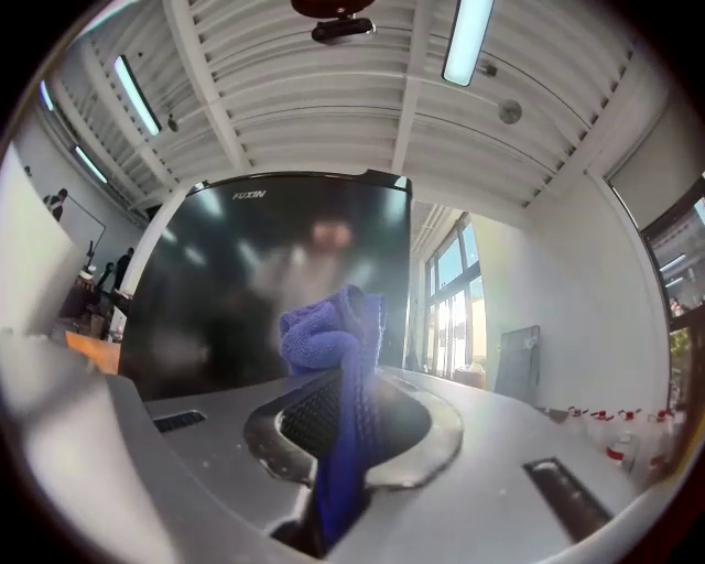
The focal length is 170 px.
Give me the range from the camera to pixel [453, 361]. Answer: Roughly 3.655 metres from the viewpoint.
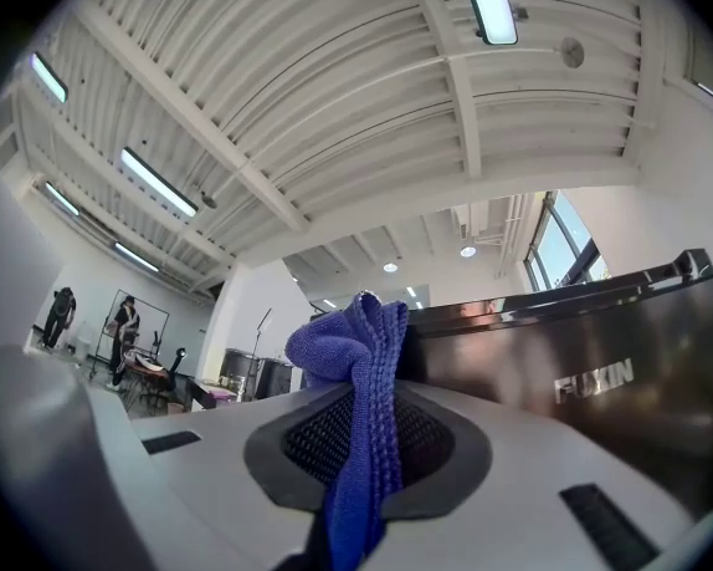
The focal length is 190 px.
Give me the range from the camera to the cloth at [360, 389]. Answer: Roughly 0.087 metres from the viewpoint.
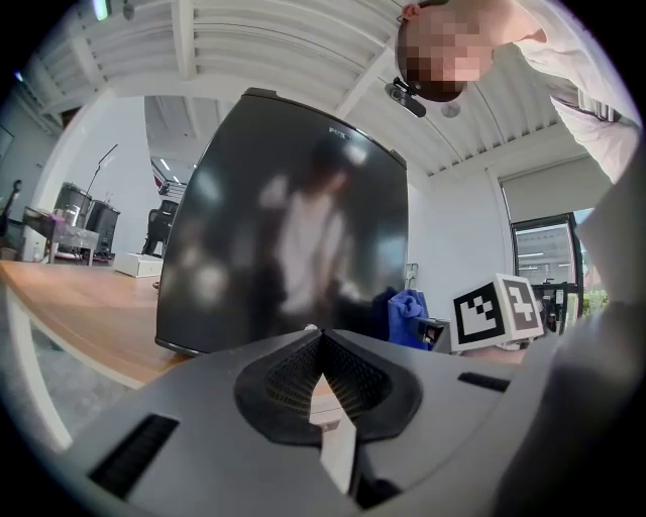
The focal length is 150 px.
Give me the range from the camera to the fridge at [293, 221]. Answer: Roughly 0.212 metres from the viewpoint.
